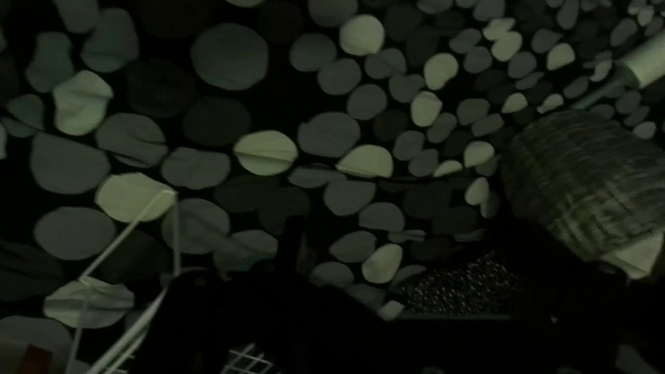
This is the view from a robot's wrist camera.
What distance is the point at (399,214) from the camera at (centimetres)? Leave out the unit.
=> 65.4
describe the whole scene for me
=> A very dark view of a surface covered in pale and grey rounded spots on black. A rounded, textured greyish-brown object sits at the right, with dark shapes along the bottom. Thin pale bars or edges show at the lower left.
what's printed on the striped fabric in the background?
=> It's not striped, it has rounded spots
The point at (650,204) is how far from the camera (centimetres)? Leave out the unit.
=> 45.8
Which of the point at (392,82) and the point at (151,78) is the camera farther from?
=> point at (392,82)
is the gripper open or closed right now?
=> Can't tell, too dark
Is the camera closer to the point at (217,58) than to the spot seen at (586,181)?
=> Yes
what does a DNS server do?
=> It translates domain names into IP addresses so computers can find each other on a network.
